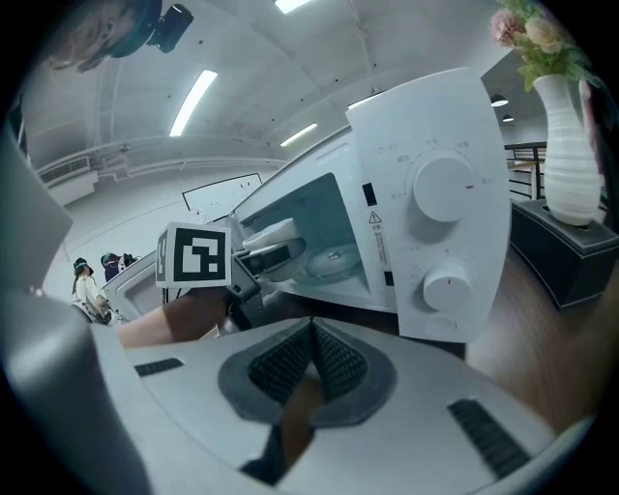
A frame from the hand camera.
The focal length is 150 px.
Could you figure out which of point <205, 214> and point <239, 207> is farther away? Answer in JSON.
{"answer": "point <205, 214>"}
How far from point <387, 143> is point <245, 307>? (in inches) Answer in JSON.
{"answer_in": 8.6}
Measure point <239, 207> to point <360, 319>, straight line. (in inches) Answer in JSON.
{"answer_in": 13.1}
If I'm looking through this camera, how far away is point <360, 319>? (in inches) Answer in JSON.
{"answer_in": 8.8}
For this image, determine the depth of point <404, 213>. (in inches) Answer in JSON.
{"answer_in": 3.8}
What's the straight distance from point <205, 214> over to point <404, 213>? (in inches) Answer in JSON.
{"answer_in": 84.1}
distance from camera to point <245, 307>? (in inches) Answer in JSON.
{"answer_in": 6.6}
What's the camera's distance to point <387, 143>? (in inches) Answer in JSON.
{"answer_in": 3.2}
